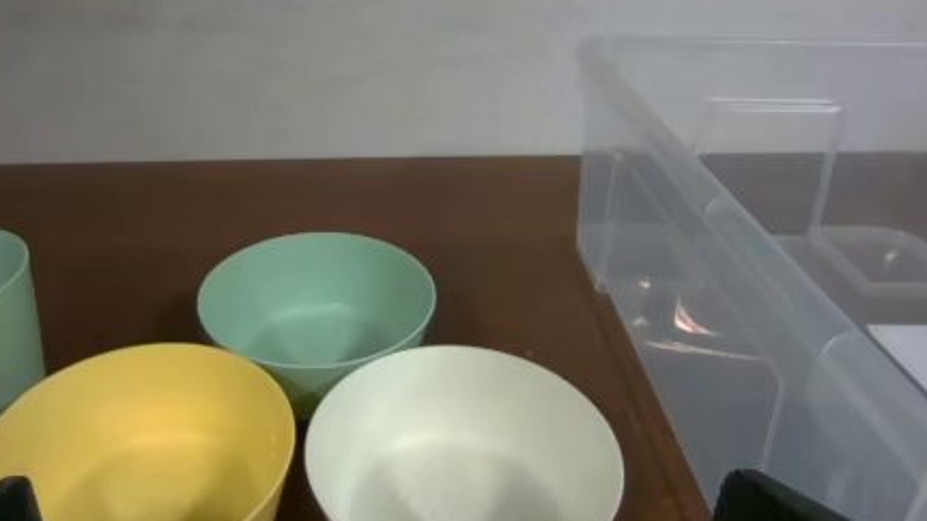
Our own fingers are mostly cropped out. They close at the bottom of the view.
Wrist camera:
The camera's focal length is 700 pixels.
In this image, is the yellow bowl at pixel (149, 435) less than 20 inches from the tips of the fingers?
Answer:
yes
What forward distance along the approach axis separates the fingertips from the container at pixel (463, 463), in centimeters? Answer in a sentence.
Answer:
The forward offset of the container at pixel (463, 463) from the gripper's fingertips along the gripper's axis is 17 centimeters.
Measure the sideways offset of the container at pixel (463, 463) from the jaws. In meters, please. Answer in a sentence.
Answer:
Measured sideways from the fingers, the position of the container at pixel (463, 463) is 0.04 meters right.
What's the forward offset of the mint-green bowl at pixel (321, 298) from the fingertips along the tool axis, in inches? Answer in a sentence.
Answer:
Along the gripper's pointing direction, the mint-green bowl at pixel (321, 298) lies ahead of the fingertips by 12 inches.
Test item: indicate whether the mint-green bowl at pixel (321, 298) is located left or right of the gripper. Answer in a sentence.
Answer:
To bring the tool in line with the mint-green bowl at pixel (321, 298), nudge it left.
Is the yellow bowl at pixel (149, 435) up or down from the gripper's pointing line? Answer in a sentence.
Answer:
For pointing at the yellow bowl at pixel (149, 435), the required vertical shift in the gripper frame is down.
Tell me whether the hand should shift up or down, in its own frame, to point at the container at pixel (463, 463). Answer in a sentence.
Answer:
In the gripper's frame, the vertical direction toward the container at pixel (463, 463) is down.
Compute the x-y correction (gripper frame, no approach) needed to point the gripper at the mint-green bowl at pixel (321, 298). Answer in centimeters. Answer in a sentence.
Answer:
The sideways and vertical offset from the gripper's axis to the mint-green bowl at pixel (321, 298) is 4 centimeters left and 13 centimeters down.
